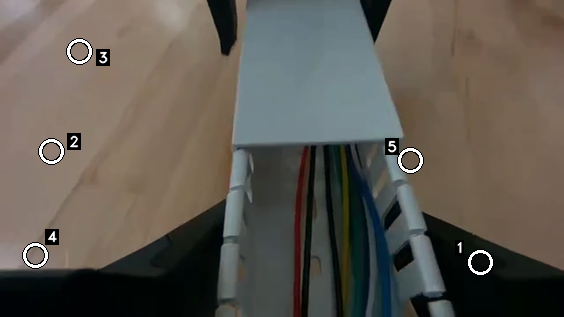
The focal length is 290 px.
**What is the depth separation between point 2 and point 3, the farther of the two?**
With point 2 set to zero depth, point 3 sits at 5 cm.

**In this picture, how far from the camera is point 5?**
Point 5 has a depth from the camera of 16 cm.

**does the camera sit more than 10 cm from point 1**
no

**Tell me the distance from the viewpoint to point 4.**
From where the picture was taken, point 4 is about 14 cm away.

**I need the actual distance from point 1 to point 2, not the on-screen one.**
The estimated distance from point 2 to point 1 is 22 cm.

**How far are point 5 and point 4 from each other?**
Taking depth into account, point 5 and point 4 are 20 cm apart.

